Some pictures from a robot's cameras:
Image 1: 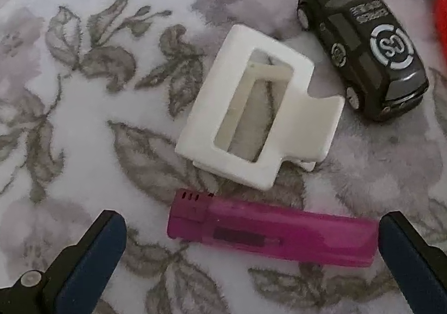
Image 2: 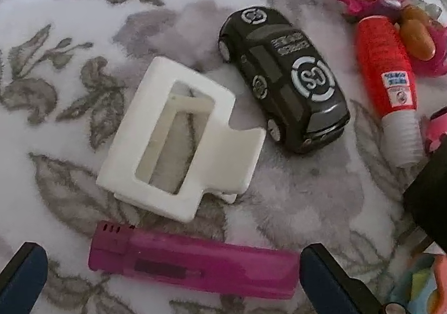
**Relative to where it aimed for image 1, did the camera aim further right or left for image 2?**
Right

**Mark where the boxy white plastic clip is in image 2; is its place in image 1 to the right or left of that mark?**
Right

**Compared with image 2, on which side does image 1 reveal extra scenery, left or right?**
Left

